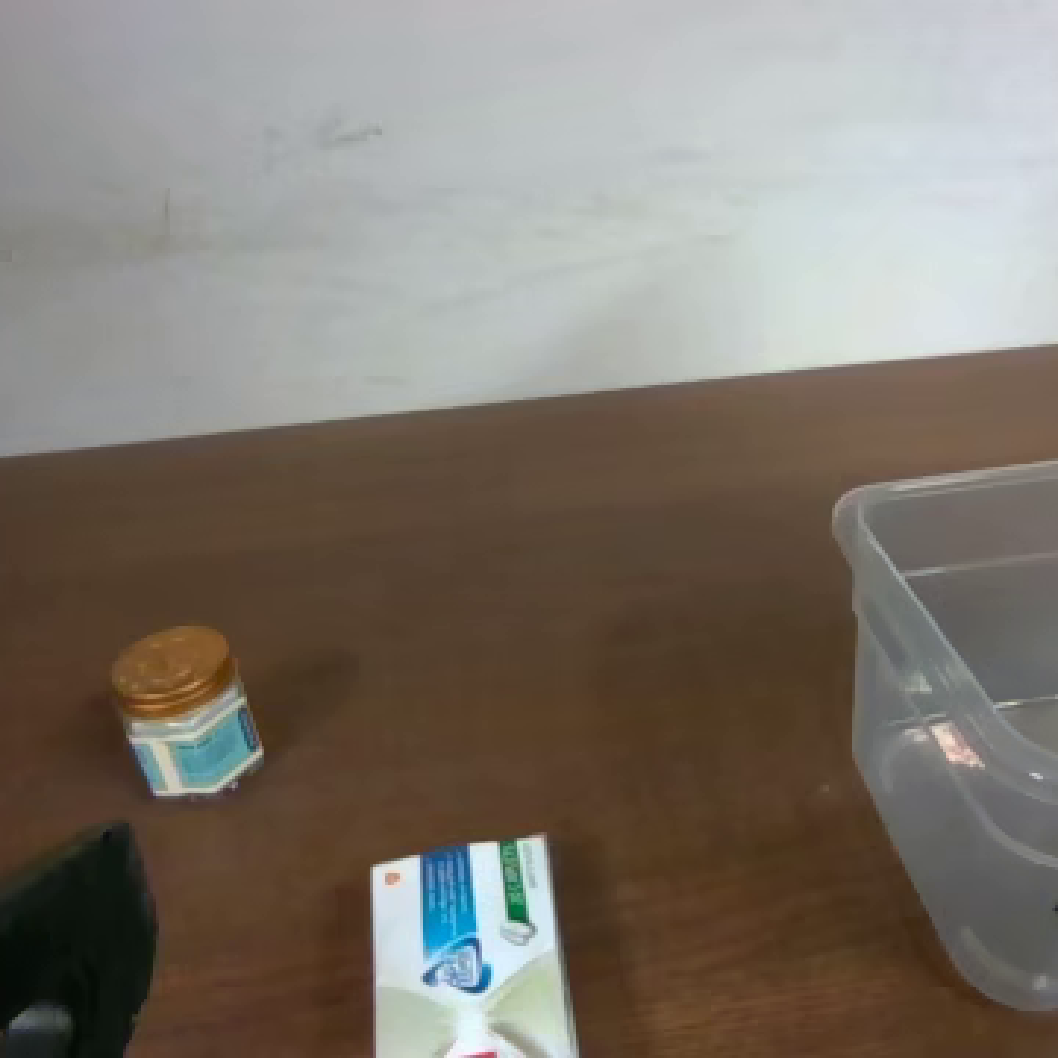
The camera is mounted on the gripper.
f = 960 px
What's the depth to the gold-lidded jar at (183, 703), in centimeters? 31.0cm
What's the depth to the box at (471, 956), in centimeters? 24.4cm
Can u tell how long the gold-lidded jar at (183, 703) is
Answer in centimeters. 5.7cm
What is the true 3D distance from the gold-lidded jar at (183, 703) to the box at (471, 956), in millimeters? 134mm
